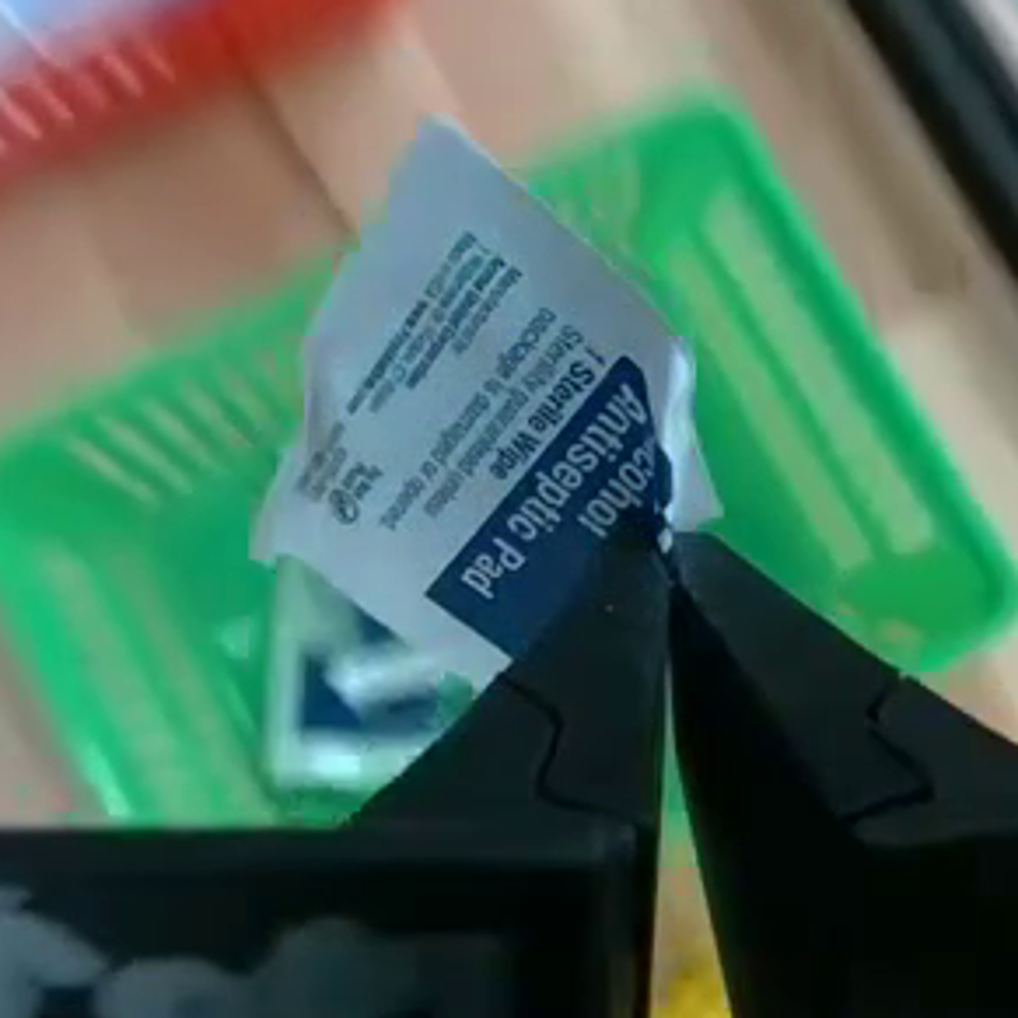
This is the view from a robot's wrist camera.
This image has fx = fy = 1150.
The photo shows the green basket at (106,498), relative to the packet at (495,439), on the left.
Pushing the green basket at (106,498) to the packet moves it, in depth from the camera, closer
